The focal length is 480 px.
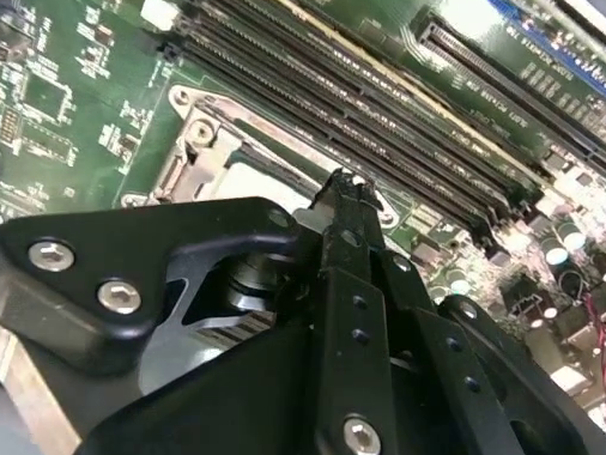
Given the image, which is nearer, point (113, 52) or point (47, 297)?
point (47, 297)

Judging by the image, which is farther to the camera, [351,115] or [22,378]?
[351,115]

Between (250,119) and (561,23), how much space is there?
0.111m

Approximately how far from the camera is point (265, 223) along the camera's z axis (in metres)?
0.106

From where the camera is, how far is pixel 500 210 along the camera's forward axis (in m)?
0.184

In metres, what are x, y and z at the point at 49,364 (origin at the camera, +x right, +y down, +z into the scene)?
(-0.036, 0.019, 0.067)

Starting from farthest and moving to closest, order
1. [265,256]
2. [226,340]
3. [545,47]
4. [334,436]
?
[226,340] > [545,47] > [265,256] > [334,436]

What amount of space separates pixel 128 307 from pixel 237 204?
0.043m

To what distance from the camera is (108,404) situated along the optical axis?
0.217 ft

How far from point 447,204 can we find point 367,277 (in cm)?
9.2

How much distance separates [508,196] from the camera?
18.0cm

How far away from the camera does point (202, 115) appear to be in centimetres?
17.3

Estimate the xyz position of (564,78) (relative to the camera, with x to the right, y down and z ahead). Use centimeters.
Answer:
(8.9, -5.1, 15.9)

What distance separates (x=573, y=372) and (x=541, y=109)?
4.65 inches

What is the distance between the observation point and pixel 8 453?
0.576ft

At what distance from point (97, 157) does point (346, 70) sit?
0.350ft

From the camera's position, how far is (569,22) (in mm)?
87

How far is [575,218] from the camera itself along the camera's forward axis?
18.9cm

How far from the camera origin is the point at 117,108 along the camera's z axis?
18.1 centimetres

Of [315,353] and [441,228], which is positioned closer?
[315,353]

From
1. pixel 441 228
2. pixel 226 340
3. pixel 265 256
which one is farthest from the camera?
pixel 226 340

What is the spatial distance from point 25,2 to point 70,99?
1.35 inches

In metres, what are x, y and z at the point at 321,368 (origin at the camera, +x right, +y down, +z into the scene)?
(0.003, 0.021, 0.072)
